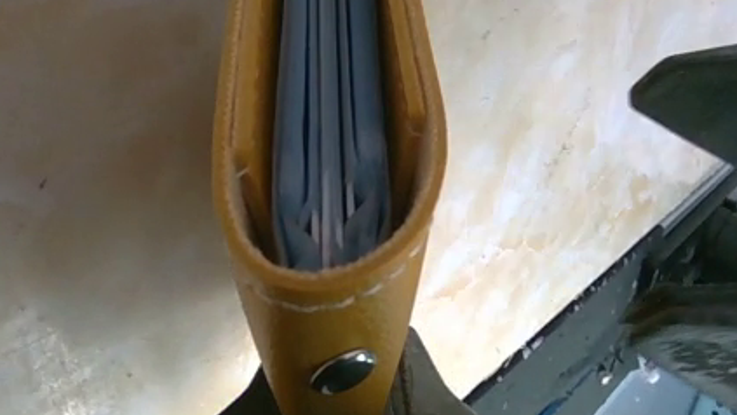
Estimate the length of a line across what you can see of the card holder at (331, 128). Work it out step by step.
Real size ≈ 1.9 cm
Edge pixels: (215, 195), (438, 195)
Apparent size = 438 - 215 = 223 px
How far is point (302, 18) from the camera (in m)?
0.09
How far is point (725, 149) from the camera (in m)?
0.15
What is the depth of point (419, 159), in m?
0.07
